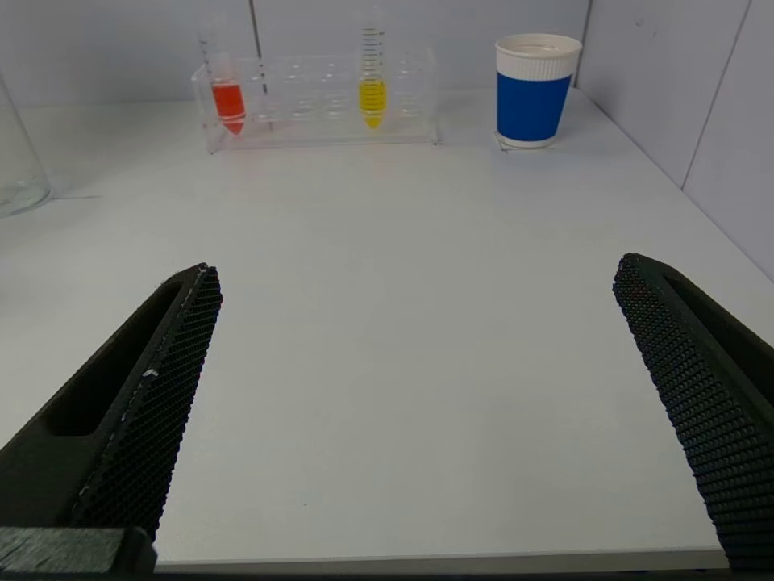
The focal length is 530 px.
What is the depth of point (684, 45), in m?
0.431
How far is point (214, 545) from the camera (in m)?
0.216
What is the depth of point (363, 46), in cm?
49.3
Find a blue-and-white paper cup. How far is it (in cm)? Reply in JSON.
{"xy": [536, 57], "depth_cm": 45.4}
